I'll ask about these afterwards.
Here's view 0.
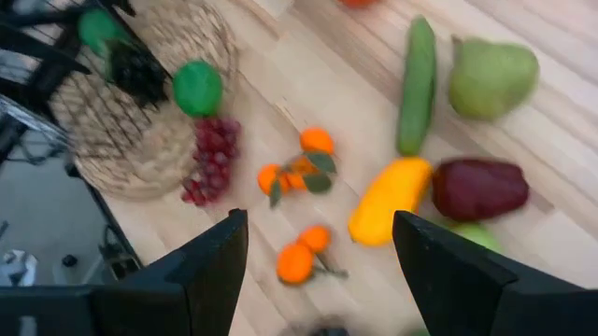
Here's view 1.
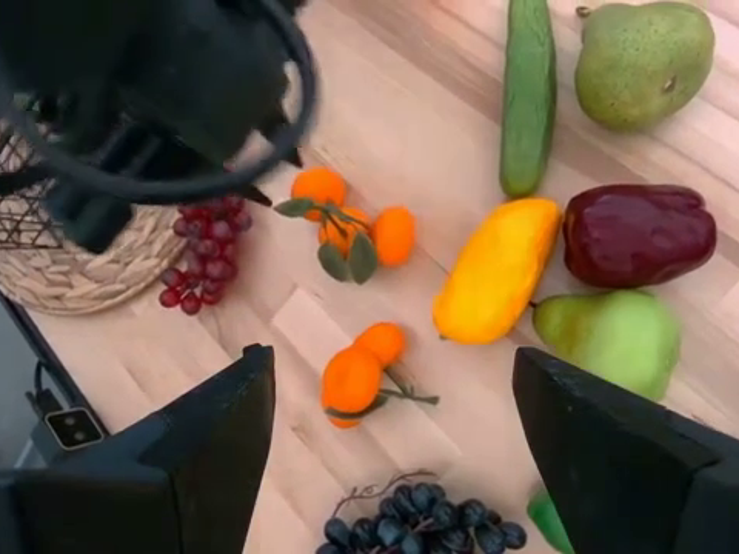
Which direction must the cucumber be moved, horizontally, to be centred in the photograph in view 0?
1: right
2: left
2: left
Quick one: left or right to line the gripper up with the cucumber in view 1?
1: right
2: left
1: right
